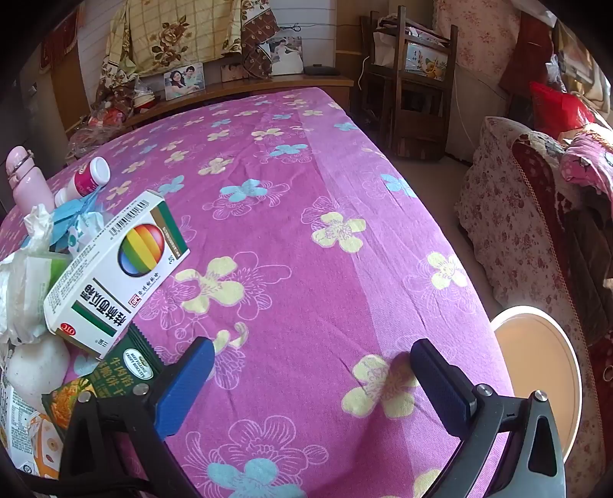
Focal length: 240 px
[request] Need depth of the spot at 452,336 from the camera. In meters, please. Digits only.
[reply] 0.115
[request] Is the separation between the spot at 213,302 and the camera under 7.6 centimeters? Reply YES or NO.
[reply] NO
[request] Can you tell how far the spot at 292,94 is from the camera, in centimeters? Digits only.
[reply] 45.0
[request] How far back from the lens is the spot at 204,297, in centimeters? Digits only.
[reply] 13.0
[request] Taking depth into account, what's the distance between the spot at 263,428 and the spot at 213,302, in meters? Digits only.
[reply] 0.075
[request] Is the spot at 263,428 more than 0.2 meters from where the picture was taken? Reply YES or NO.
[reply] NO
